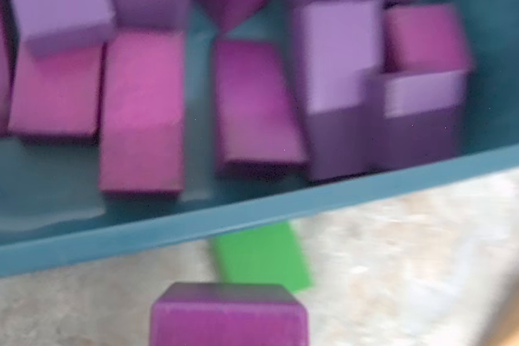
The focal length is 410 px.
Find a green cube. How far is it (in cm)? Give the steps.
Pixel: (256, 255)
Edge pixels: (220, 272), (302, 253)
Size in pixels = √((302 - 220)² + (272 - 253)²) = 84 px
Real size ≈ 3.0 cm
Distance from the camera = focal length × real size / size in pixels = 410 × 3.0 / 84 = 14.6 cm
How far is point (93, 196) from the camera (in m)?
0.150
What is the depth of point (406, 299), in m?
0.165
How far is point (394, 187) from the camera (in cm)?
10.4
